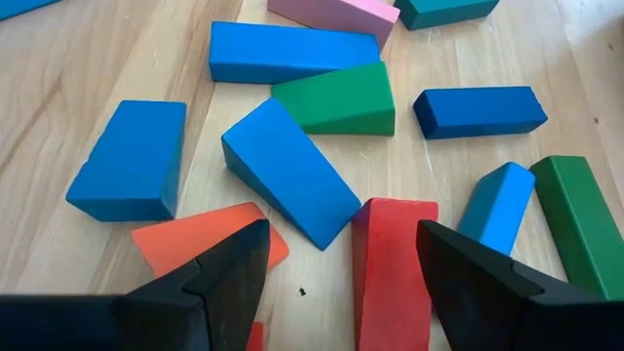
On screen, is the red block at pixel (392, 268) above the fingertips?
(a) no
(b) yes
a
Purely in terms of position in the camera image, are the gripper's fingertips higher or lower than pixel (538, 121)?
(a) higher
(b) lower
b
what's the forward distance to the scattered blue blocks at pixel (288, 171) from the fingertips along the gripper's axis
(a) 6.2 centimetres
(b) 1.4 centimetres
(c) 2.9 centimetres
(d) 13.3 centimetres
c
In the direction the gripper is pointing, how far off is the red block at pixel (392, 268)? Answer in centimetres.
0.6 centimetres.
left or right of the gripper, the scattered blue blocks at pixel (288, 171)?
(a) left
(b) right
a
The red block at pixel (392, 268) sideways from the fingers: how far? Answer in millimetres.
Right: 20 millimetres.
